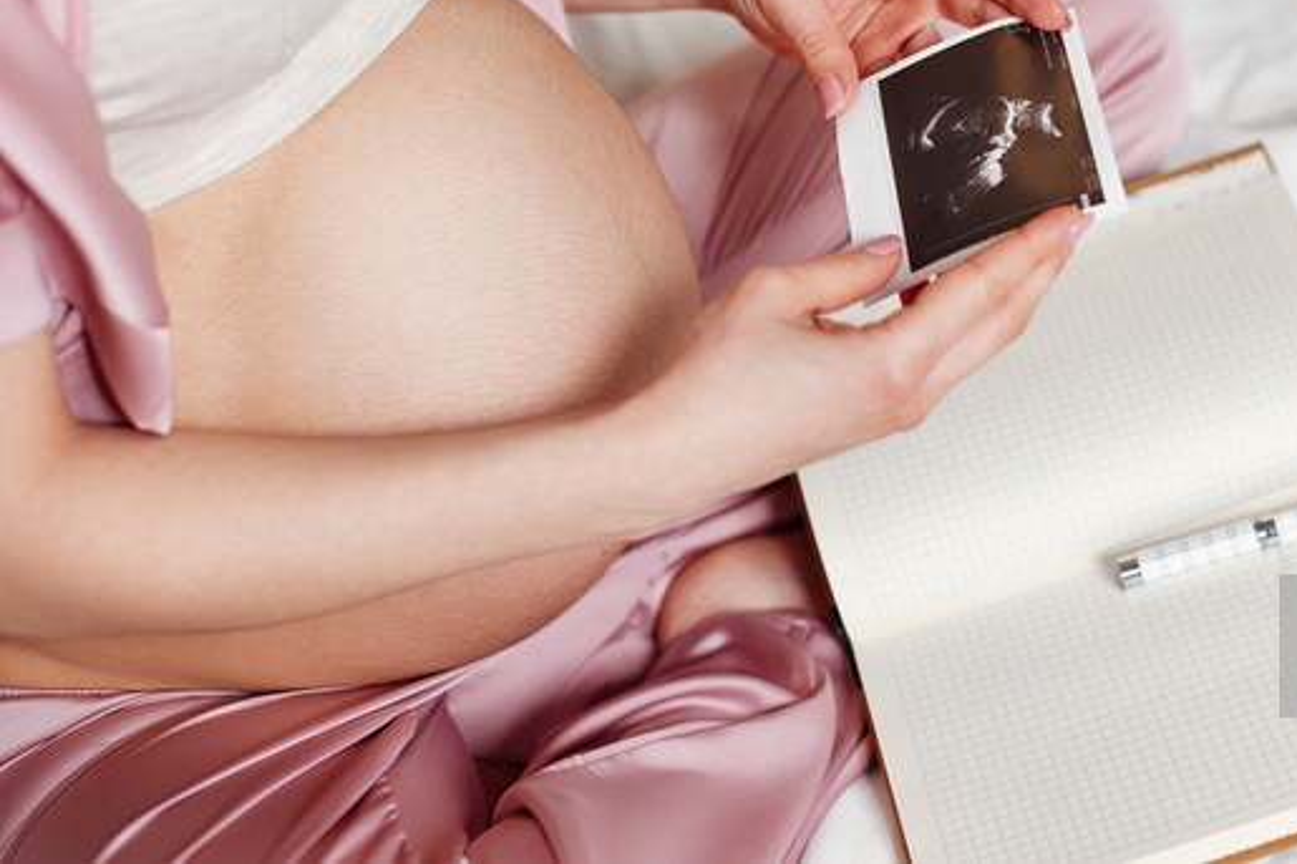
Q1. How wide does the ultrasound photo measure?
A1. Close to 9.7cm.

Q2. Any idea how far the white pen located at <1280, 527> is from the ultrasound photo located at <985, 139>?
A2. Around 18.1cm.

Q3. How much distance separates the camera from the white pen?
A3. 80.2cm or so.

